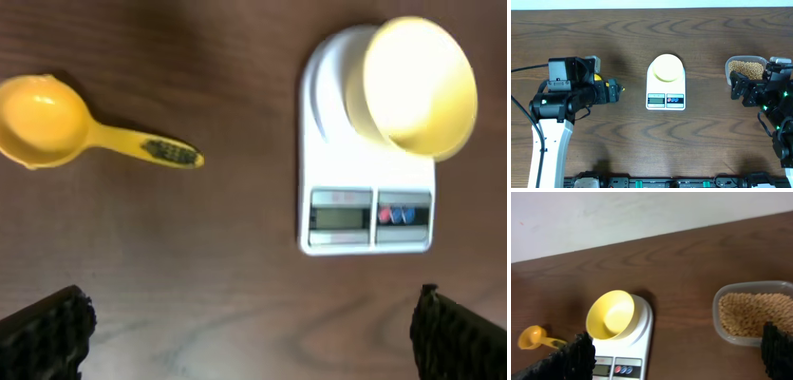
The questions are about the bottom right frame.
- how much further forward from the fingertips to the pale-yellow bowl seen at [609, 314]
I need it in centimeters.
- about 28.3 cm
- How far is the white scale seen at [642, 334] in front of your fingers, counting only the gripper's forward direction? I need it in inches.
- about 9.3 in
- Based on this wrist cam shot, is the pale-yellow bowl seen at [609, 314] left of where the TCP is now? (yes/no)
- yes
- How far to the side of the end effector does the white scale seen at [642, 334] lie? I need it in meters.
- left 0.072 m
